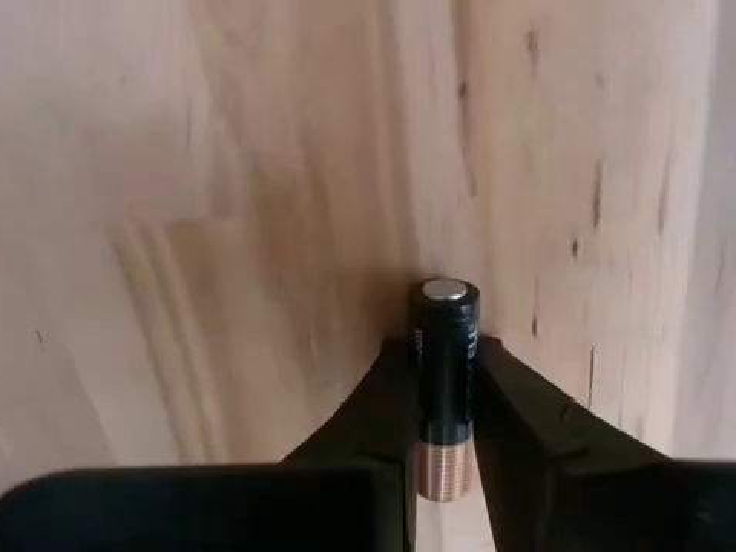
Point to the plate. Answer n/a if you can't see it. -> n/a
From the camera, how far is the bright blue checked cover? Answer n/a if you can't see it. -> n/a
